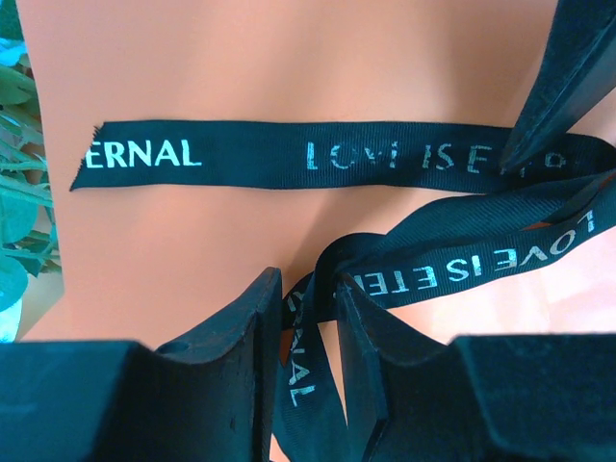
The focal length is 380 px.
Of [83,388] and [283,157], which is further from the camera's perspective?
[283,157]

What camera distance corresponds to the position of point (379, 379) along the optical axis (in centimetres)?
5.2

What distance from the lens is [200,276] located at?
0.155 m

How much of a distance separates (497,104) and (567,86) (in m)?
0.053

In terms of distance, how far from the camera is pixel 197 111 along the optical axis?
0.450 ft

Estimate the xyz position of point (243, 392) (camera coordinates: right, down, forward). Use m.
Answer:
(-0.011, 0.028, 0.067)

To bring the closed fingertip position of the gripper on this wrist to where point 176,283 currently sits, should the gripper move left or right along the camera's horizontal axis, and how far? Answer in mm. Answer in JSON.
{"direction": "left", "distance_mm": 55}

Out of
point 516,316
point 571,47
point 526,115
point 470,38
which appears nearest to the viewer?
point 571,47

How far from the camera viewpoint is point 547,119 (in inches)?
3.57

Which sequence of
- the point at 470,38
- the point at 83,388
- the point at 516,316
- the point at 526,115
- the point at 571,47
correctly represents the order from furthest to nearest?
the point at 516,316
the point at 470,38
the point at 526,115
the point at 571,47
the point at 83,388

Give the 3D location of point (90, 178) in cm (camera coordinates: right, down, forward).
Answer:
(-8.4, -2.1, 14.7)

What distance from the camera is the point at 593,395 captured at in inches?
1.21

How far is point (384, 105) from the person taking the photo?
0.439 ft

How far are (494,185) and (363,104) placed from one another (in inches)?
2.19

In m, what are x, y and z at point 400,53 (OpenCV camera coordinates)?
(0.033, -0.060, 0.127)

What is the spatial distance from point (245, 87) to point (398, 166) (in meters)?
0.062

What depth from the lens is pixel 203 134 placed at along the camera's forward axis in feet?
0.455

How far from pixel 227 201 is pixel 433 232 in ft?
0.257

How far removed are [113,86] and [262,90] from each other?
0.179ft

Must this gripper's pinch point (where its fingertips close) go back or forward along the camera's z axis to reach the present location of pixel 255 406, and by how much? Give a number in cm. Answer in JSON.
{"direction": "back", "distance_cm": 7.0}

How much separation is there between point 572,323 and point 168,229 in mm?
164

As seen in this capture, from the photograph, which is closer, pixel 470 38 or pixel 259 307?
pixel 259 307

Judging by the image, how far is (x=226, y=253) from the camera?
15.1 cm

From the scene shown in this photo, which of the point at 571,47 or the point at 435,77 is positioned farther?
the point at 435,77

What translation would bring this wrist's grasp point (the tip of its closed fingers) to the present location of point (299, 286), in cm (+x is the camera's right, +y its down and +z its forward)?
(-0.3, 0.3, 0.1)

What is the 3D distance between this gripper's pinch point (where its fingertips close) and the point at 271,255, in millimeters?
17

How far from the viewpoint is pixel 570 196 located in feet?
0.415
